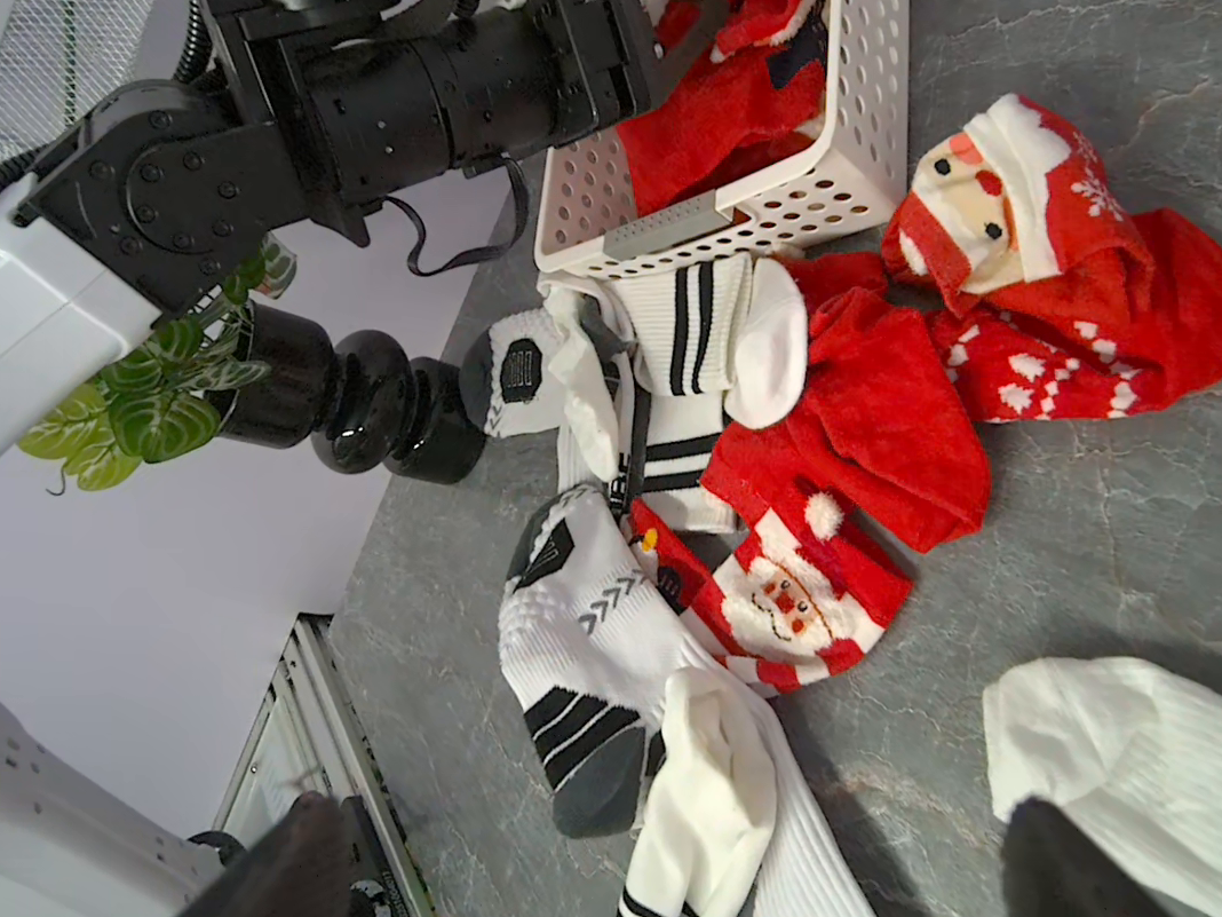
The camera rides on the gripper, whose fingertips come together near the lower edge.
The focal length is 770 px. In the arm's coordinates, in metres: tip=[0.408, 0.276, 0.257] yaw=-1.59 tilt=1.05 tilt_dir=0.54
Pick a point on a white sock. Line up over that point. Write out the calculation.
White sock: pixel (1200, 819)
Where the gripper would land: (1147, 774)
Offset right in the picture ≈ 0.012 m
Offset up in the picture ≈ -0.012 m
Picture right, in the arm's axes = (cos(yaw), sin(yaw)) = (cos(-1.59), sin(-1.59)) = (-0.019, -1.000)
Picture up, in the arm's axes = (-sin(yaw), cos(yaw)) = (1.000, -0.019)
Move = offset right · picture right + offset up · picture up = 0.012 · (-0.019, -1.000) + (-0.012) · (1.000, -0.019) = (-0.012, -0.012) m
Target = tip + move = (0.408, 0.276) + (-0.012, -0.012) = (0.396, 0.264) m
Length of the move = √((-0.012)² + (-0.012)²) = 0.017 m
Already lined up (within 0.02 m)? 0.017 < 0.02, so yes
